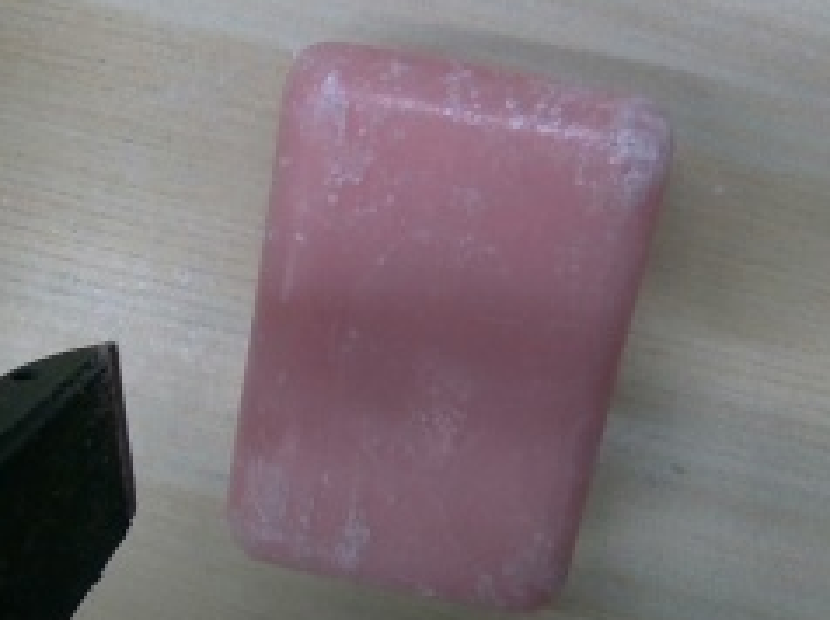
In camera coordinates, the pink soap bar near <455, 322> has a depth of 10.1 centimetres.
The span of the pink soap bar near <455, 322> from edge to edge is 5.0 centimetres.
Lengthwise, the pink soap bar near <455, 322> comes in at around 7.3 centimetres.
